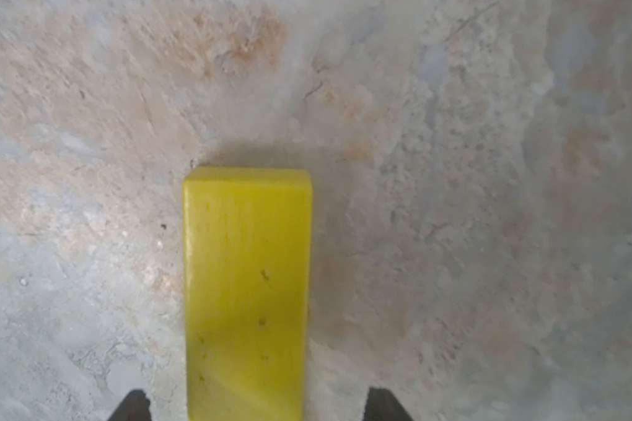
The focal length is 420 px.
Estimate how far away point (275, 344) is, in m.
0.10
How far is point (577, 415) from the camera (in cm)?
11.5
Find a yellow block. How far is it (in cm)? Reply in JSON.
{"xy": [247, 208], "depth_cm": 9.3}
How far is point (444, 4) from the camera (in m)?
0.10
